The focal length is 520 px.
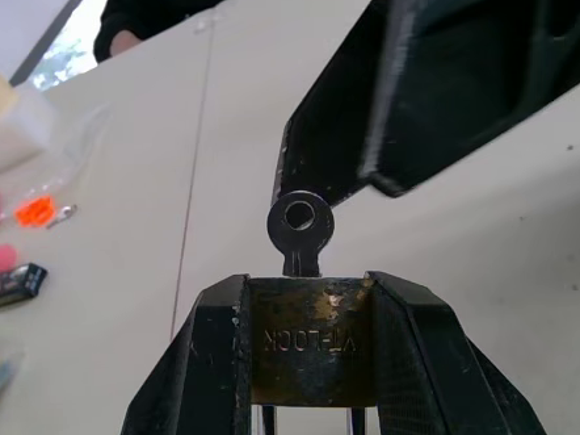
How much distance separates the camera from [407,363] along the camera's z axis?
0.233 ft

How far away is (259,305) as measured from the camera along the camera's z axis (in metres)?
0.091

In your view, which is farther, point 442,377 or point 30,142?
point 30,142

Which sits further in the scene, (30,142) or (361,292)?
(30,142)

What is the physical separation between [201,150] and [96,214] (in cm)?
10.1

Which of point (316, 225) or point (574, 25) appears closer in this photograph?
point (574, 25)

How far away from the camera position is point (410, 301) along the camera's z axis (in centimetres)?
7.9

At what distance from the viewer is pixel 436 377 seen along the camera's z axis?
64 mm

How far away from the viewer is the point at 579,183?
253 millimetres

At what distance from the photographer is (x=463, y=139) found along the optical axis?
0.259 feet

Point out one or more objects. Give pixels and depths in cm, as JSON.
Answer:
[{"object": "key", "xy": [301, 234], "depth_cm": 10.6}, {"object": "brass padlock", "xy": [314, 342], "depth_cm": 8.9}]

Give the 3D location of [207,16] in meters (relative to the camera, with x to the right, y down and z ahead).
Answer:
(-0.099, -0.242, 0.631)

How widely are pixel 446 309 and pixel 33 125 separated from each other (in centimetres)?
56.6

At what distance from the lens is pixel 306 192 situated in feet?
0.349

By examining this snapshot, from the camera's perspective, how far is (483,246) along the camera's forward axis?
24.9cm

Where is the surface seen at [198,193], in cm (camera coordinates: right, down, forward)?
(-6.6, -1.7, 37.5)
